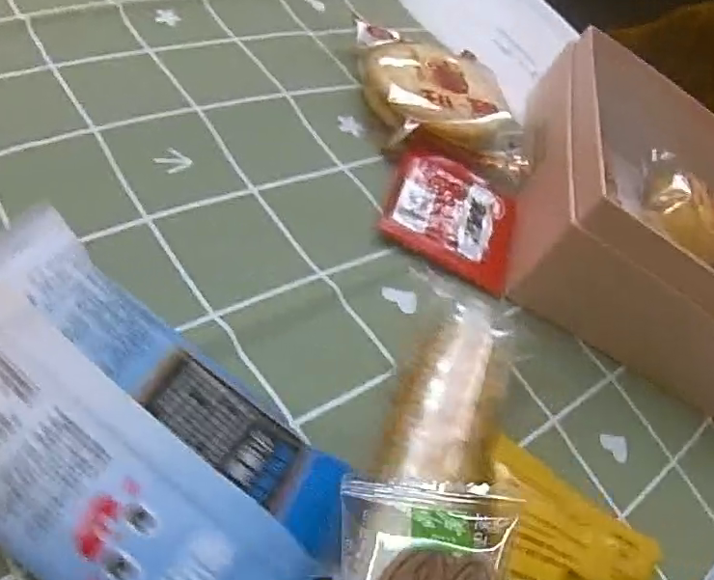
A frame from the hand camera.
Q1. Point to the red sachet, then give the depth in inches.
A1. (451, 215), 13 inches

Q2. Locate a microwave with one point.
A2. The camera can't see the microwave from here.

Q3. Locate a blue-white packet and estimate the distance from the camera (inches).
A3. (93, 425), 7 inches

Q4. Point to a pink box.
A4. (693, 270)

